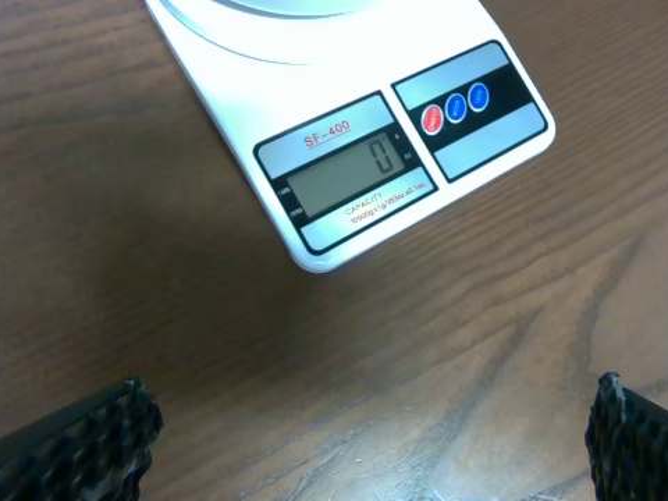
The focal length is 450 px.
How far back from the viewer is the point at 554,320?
0.21 m

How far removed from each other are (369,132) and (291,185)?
44 millimetres

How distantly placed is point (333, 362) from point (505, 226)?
10.9 cm

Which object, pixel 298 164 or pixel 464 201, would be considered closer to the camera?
pixel 298 164

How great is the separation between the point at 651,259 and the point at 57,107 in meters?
0.30

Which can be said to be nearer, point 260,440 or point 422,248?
point 260,440

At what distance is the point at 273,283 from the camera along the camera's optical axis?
20.5cm

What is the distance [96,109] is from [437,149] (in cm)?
16.1

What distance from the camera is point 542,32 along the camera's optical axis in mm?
259

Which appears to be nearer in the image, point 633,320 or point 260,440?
point 260,440

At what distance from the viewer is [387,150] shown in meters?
0.21

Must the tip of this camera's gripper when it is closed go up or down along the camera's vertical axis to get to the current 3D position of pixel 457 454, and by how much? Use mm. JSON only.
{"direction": "down", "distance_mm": 54}

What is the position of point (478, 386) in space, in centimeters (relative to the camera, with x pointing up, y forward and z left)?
(-6.1, 19.8, -6.5)

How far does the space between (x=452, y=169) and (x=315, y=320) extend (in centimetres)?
9.6

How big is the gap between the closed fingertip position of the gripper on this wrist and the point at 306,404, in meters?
0.10

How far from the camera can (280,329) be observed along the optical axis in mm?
199

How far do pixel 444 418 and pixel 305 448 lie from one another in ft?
0.20

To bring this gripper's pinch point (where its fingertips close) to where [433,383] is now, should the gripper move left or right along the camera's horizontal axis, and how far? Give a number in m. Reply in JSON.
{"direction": "right", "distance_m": 0.036}

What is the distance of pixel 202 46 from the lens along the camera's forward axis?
209mm

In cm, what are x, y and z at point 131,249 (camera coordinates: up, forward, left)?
(0.0, 20.4, 8.7)

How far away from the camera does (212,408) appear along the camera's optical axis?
18.9cm

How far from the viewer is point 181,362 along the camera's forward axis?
193mm

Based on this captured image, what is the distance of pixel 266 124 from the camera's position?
0.20 m

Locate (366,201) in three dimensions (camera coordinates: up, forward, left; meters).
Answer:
(0.022, 0.202, -0.015)

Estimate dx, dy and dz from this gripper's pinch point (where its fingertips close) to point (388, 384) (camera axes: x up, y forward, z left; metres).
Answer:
(-0.025, 0.101, -0.016)
